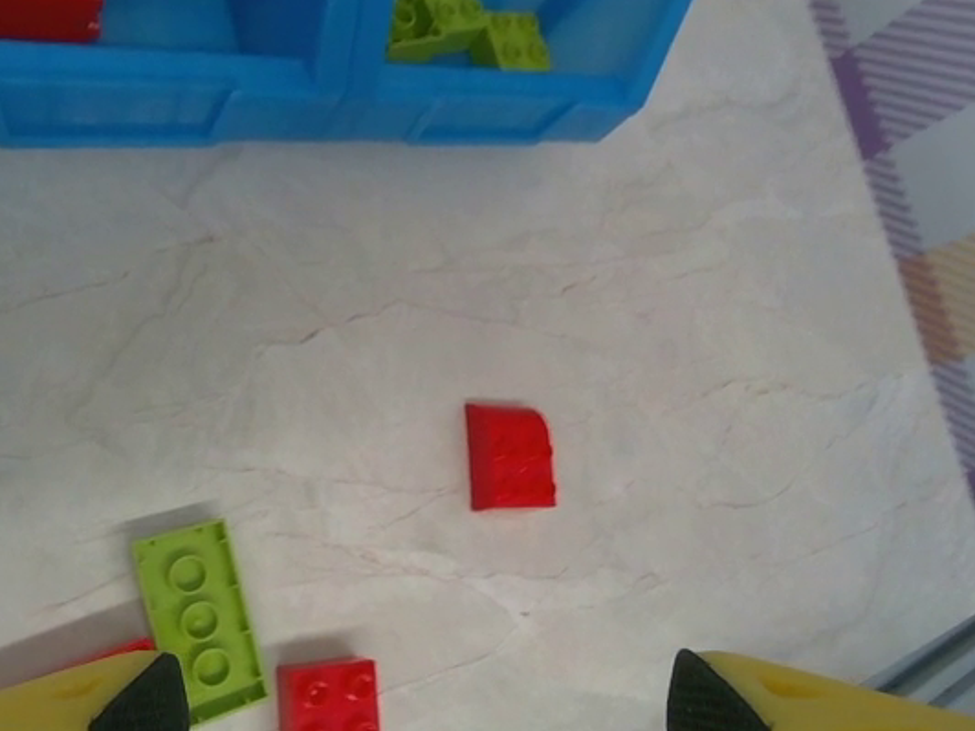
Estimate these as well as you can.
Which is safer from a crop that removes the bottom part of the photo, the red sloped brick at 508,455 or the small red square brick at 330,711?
The red sloped brick
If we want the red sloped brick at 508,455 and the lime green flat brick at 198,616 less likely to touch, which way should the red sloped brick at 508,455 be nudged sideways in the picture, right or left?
Right
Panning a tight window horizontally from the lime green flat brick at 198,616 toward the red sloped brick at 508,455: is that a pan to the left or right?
Right
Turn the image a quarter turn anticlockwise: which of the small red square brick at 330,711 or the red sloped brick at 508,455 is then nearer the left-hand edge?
The red sloped brick
